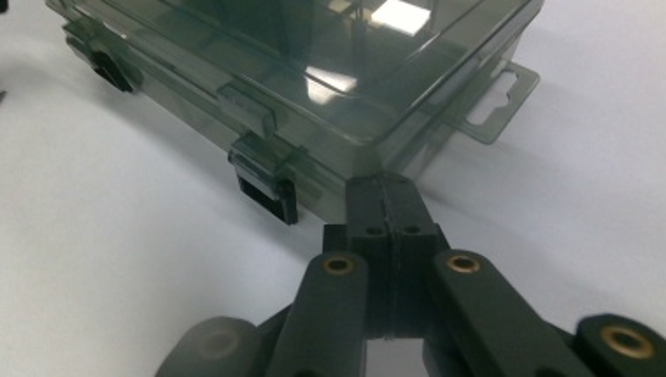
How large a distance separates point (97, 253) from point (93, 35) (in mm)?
97

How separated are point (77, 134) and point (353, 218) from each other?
16.6cm

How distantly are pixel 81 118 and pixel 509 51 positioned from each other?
20.6 centimetres

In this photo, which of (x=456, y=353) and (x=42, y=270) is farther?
(x=42, y=270)

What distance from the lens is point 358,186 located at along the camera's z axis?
91 mm

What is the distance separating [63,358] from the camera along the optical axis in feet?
0.418

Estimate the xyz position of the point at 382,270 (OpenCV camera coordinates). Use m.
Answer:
(0.010, 0.017, 0.077)

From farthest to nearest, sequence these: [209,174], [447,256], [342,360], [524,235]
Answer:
[209,174] > [524,235] > [447,256] > [342,360]

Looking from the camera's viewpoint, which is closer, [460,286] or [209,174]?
[460,286]

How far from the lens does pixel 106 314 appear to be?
13.5 centimetres

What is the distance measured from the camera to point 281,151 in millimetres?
104

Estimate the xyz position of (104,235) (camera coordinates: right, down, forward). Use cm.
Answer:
(-9.0, 1.9, 15.2)

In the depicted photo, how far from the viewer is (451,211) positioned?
0.148m

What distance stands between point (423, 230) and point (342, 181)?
2.8 centimetres

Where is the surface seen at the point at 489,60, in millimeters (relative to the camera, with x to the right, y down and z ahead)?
(59, -48, 139)

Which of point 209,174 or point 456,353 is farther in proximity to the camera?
point 209,174

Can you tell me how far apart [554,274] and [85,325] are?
0.163 metres

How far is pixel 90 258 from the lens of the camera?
0.481ft

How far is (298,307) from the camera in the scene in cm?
6.0

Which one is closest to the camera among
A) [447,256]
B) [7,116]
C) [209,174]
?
[447,256]

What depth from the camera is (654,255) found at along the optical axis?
0.435ft

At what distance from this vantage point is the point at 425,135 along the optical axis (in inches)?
4.48

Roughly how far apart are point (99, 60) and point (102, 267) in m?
0.095
